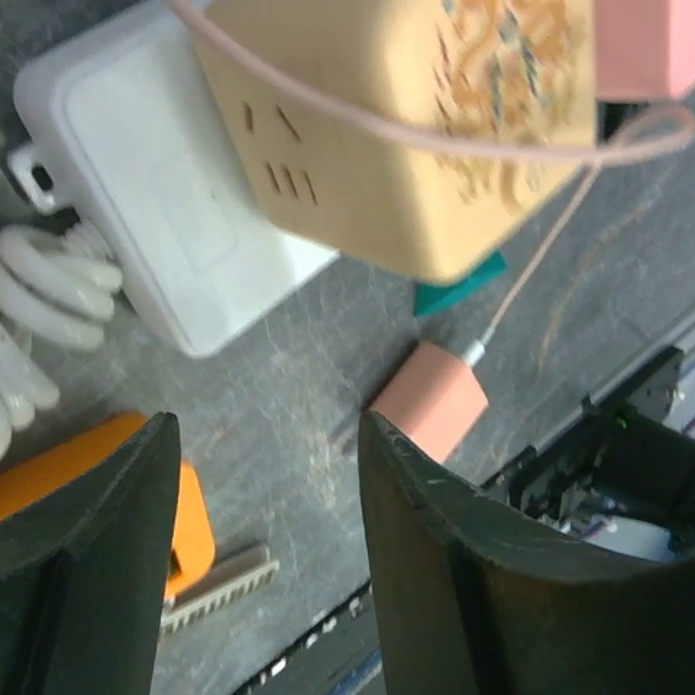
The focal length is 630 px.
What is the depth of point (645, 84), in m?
0.15
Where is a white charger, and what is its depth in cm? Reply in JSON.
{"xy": [131, 148], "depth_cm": 13.5}
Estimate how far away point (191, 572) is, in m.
0.19
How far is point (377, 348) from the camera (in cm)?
26.0
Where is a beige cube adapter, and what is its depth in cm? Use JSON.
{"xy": [458, 65], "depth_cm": 10.3}
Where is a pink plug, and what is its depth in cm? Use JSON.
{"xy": [433, 398], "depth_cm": 25.6}
